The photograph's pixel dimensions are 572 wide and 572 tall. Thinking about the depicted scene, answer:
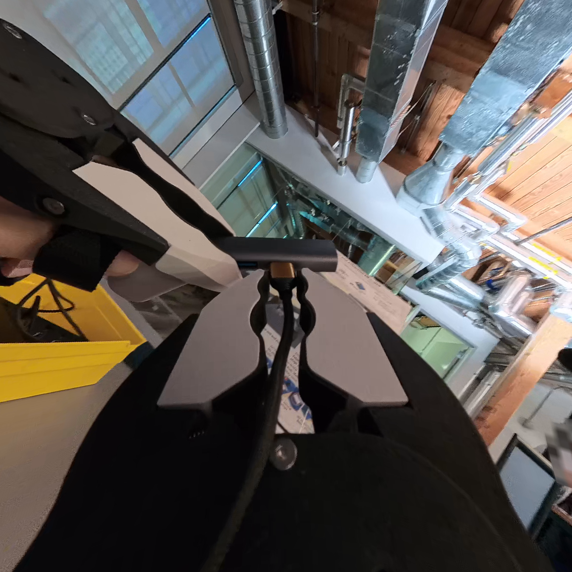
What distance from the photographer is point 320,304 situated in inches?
3.94

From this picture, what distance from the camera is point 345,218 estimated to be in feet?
12.85

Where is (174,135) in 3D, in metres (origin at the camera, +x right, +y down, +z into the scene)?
(-1.380, -1.862, 2.968)

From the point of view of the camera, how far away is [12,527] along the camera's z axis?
0.689 feet

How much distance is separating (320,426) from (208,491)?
382 millimetres

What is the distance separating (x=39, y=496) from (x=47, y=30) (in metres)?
2.99

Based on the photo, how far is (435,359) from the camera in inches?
165.98

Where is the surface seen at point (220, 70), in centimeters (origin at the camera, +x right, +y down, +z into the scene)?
(-79.5, -259.4, 289.2)

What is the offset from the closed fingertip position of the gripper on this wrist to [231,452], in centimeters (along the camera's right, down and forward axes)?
(-1.0, 4.2, -9.5)

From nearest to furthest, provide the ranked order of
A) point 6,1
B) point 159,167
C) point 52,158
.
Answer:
point 52,158, point 159,167, point 6,1

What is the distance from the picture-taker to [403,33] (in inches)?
58.00

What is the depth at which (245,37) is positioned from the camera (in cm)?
223.5

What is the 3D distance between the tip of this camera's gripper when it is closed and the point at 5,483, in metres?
0.34

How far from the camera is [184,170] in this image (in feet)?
10.67

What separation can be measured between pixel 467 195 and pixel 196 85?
3.21 metres

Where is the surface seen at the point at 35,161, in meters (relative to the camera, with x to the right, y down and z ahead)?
(-0.079, -0.039, 0.076)

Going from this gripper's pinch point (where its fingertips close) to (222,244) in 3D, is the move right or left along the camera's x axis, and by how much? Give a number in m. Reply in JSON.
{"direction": "left", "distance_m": 0.038}

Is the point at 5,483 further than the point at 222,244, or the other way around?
the point at 5,483

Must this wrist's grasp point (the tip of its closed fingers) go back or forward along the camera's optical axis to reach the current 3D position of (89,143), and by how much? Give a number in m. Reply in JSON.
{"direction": "back", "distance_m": 0.039}

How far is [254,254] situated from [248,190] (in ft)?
16.78

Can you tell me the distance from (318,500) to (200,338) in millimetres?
57

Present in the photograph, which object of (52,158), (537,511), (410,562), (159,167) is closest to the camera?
(410,562)

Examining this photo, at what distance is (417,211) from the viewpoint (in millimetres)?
2721

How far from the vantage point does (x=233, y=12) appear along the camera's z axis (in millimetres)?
2523

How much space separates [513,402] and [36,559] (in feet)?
11.04

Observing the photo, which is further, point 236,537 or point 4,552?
point 4,552
